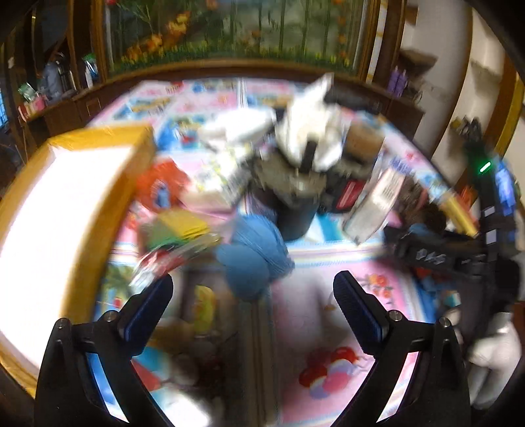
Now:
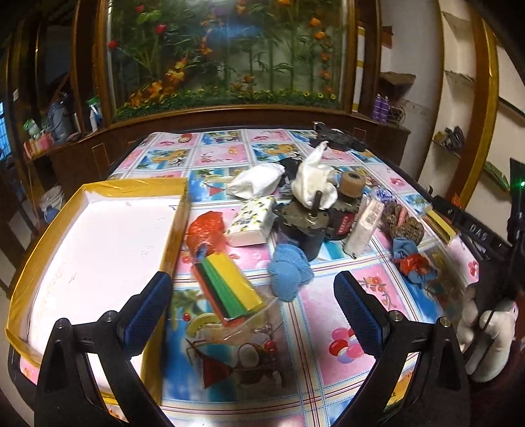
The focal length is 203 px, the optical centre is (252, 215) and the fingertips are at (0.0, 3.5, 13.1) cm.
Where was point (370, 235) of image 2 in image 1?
[383, 214]
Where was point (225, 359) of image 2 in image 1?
[155, 368]
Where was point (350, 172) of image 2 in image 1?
[363, 126]
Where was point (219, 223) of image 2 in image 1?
[172, 178]
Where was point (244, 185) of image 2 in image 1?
[219, 131]
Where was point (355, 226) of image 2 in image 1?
[365, 199]
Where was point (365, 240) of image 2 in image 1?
[375, 221]
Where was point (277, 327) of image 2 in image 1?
[229, 337]
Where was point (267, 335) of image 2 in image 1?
[213, 346]
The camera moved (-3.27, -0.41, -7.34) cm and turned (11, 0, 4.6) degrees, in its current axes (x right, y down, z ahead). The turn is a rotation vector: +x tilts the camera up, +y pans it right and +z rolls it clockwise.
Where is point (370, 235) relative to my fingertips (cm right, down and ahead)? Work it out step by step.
Same point in image 1: (383, 214)
Lens distortion: too large to triangulate
Depth ≈ 21.2 cm
Right of the camera ≈ 14.2 cm
Down from the camera ≈ 2.3 cm
From the fingertips = (right, down, depth) - fingertips = (14.2, 2.3, 21.2) - (0.0, 3.5, 13.1) = (14.2, -1.2, 8.1) cm
Between the fingers? no
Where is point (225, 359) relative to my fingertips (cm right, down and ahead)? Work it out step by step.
Same point in image 1: (155, 368)
Lens distortion: too large to triangulate
Depth ≈ 14.8 cm
Right of the camera ≈ -2.4 cm
Down from the camera ≈ 13.0 cm
From the fingertips = (right, down, depth) - fingertips = (-2.4, 13.0, 14.8) - (0.0, 3.5, 13.1) = (-2.4, 9.5, 1.7) cm
Between the fingers? no
